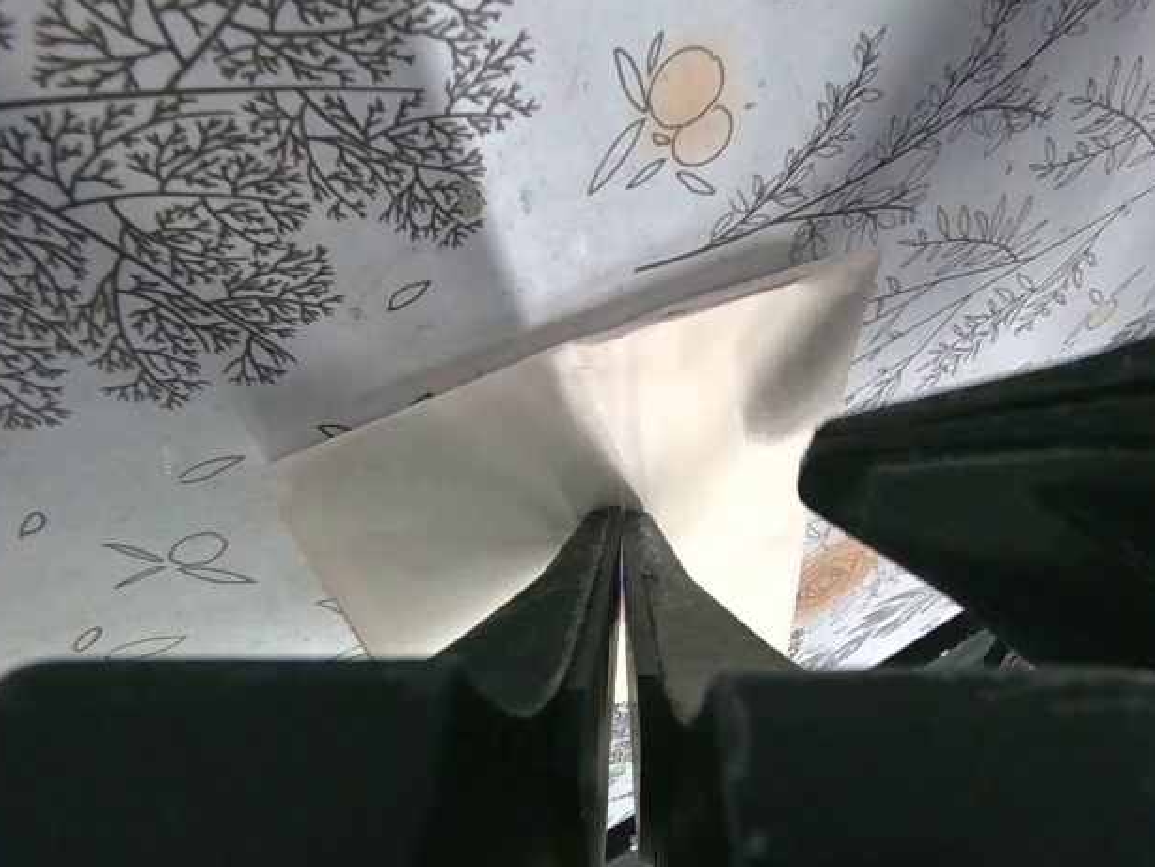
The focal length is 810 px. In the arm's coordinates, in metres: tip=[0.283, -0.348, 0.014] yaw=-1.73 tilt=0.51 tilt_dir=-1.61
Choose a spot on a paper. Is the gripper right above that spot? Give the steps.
Paper: pixel (659, 416)
Where the gripper would land: (611, 520)
Gap right in the image ≈ 0.008 m
Gap up in the image ≈ 0.026 m
Image right, in the arm's axes = (cos(yaw), sin(yaw)) = (cos(-1.73), sin(-1.73)) = (-0.159, -0.987)
Image up, in the arm's axes = (-sin(yaw), cos(yaw)) = (0.987, -0.159)
Move = gap right · image right + gap up · image up = 0.008 · (-0.159, -0.987) + 0.026 · (0.987, -0.159) = (0.024, -0.012) m
Goal = tip + move = (0.283, -0.348) + (0.024, -0.012) = (0.307, -0.360) m
Distance to move = √(0.024² + (-0.012)²) = 0.027 m
Lined up (within 0.02 m)? 0.027 ≥ 0.02, so no
